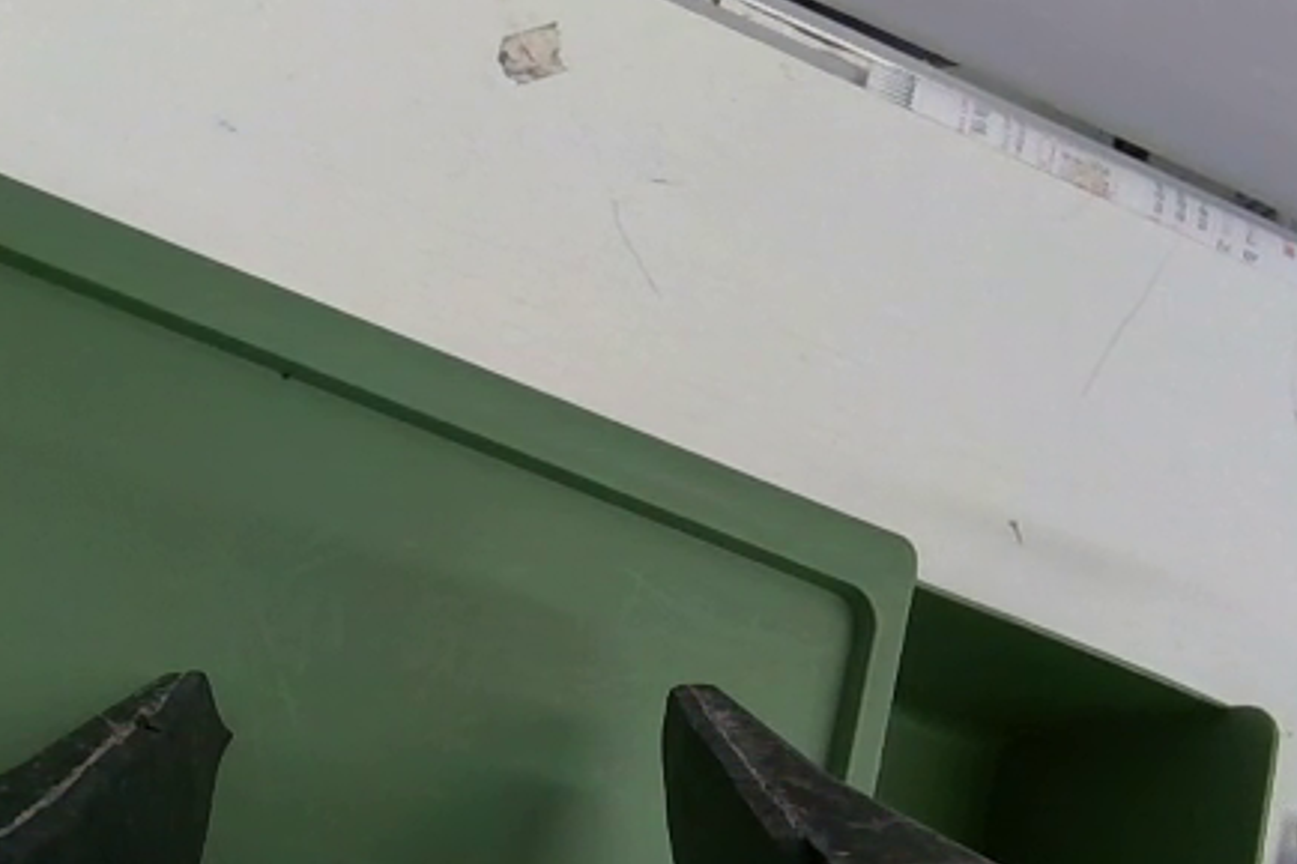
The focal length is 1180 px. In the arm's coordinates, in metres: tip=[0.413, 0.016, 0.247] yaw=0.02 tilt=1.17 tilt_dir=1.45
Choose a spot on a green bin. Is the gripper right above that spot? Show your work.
Green bin: pixel (144, 446)
Where the gripper would land: (411, 720)
Offset right in the image ≈ -0.038 m
Offset up in the image ≈ 0.036 m
Image right, in the arm's axes = (cos(yaw), sin(yaw)) = (cos(0.02), sin(0.02)) = (1.000, 0.020)
Image up, in the arm's axes = (-sin(yaw), cos(yaw)) = (-0.020, 1.000)
Move = offset right × image right + offset up × image up = -0.038 × (1.000, 0.020) + 0.036 × (-0.020, 1.000) = (-0.039, 0.035) m
Target = tip + move = (0.413, 0.016) + (-0.039, 0.035) = (0.374, 0.051) m
Distance to move = √((-0.039)² + 0.035²) = 0.052 m
Lined up (within 0.02 m)? 0.052 ≥ 0.02, so no
